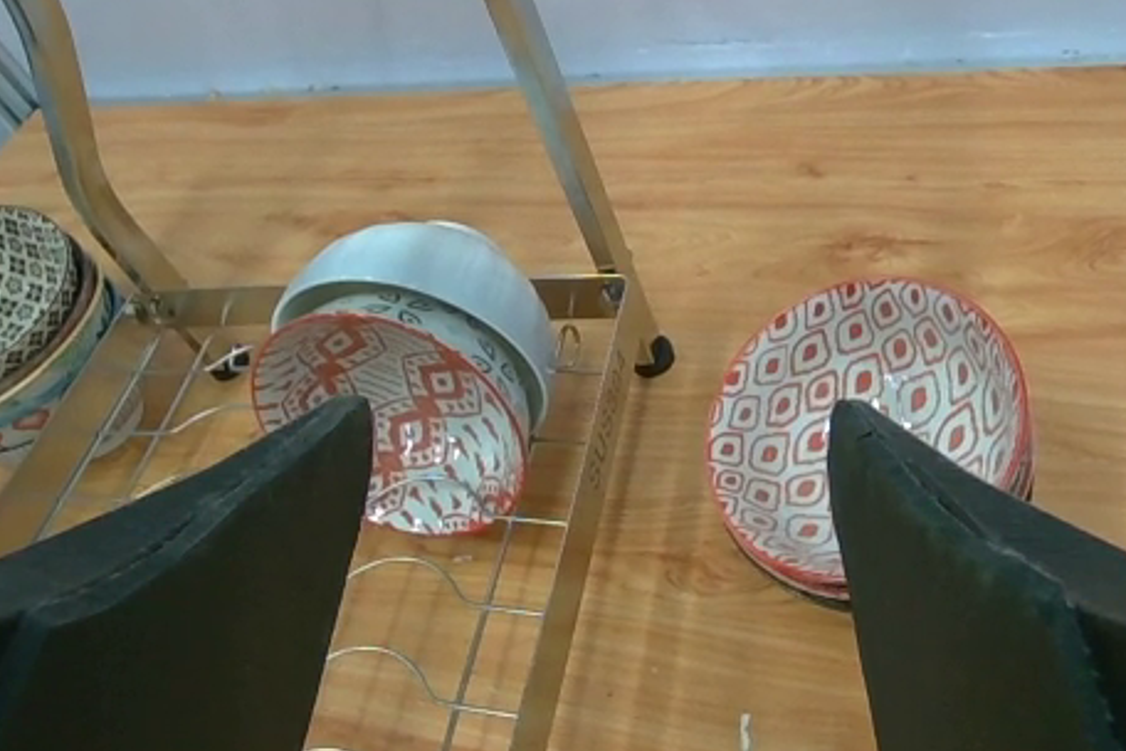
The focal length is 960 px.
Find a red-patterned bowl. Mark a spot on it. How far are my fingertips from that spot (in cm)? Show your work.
Where the fingertips would meet: pixel (595, 424), depth ≈ 14.9 cm
Red-patterned bowl: pixel (450, 438), depth ≈ 43.4 cm
Forward = object depth - fingertip depth = 43.4 - 14.9 = 28.5 cm
Right of the fingertips ≈ -7.8 cm
Down from the fingertips ≈ 4.4 cm
Straight-line distance = √(forward² + right² + down²) = √(28.5² + (-7.8)² + 4.4²) = 29.9 cm
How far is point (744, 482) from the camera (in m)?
0.369
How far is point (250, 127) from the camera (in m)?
0.744
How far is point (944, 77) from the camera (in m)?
0.584
